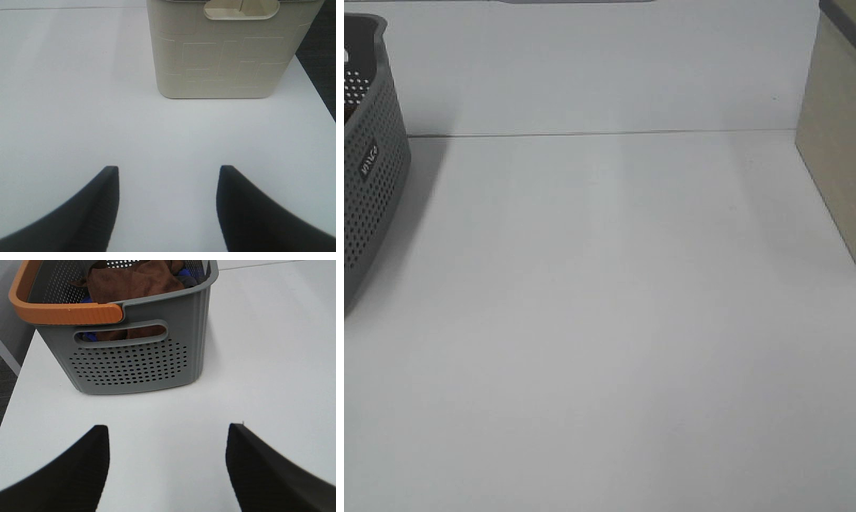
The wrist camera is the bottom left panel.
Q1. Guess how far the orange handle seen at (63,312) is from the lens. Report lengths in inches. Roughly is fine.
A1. 12 in

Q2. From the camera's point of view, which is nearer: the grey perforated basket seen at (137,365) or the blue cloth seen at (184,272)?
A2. the grey perforated basket

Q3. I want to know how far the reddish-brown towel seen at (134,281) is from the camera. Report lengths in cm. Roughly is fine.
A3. 41 cm

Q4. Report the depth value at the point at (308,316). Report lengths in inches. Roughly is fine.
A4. 21 in

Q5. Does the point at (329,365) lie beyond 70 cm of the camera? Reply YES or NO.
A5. NO

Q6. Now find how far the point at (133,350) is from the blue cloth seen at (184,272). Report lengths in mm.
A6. 271 mm

